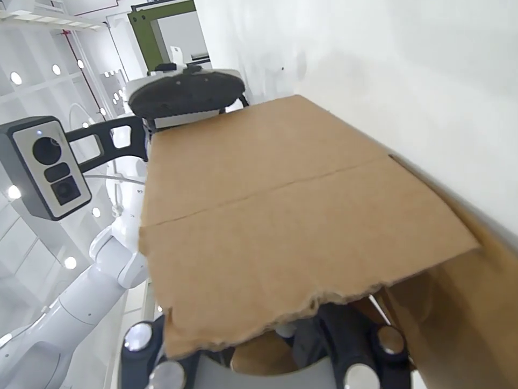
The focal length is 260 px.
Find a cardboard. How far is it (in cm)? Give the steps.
Pixel: (273, 212)
Endpoints: (143, 253), (414, 176)
Apparent size = sqrt((414 - 143)**2 + (253 - 176)**2) = 282 px
True size ~ 8.0 cm
Distance from the camera = focal length * true size / apparent size = 260 * 8.0 / 282 = 7.4 cm
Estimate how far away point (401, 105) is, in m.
0.066
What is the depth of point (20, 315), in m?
3.640
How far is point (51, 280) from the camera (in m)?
4.208
